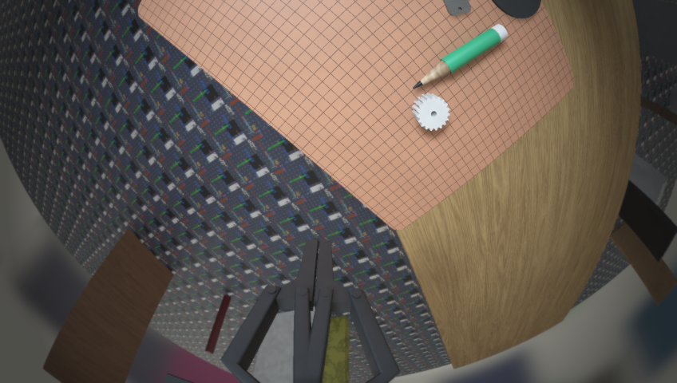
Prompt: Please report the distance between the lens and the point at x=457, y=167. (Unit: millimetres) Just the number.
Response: 270

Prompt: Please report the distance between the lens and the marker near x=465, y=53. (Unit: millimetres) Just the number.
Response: 183

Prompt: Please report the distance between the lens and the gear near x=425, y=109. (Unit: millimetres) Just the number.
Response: 216

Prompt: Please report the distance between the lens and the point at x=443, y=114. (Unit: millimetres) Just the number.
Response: 217

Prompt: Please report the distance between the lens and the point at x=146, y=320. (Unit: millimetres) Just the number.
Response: 1259

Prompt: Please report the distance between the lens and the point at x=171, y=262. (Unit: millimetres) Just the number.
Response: 1619

